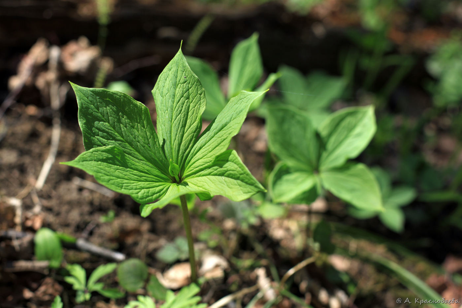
1. Let me know the depth of the blurred green leaf at pixel (346,135). I need it in centimetres. Digits only.
30.7
2. What's the z-distance of the pointed green leaf at pixel (178,108) from the camera (centimetres)? Digits only.
23.7
3. I'd like the distance from the camera to the green stem at pixel (189,238). I need it in centimetres. Digits only.
25.8
4. the depth at the paris quadrifolia plant at pixel (167,147) (centimetres)? Digits only.
23.9
5. What distance is the fallen stick at pixel (56,118) from the camera at (centimetres)? Digits only.
39.3
6. Which is the more faraway one, point (24,33) or point (341,165)?
point (24,33)
7. At what distance from the camera does point (437,226) appear (centimetres)? Digits only.
47.4
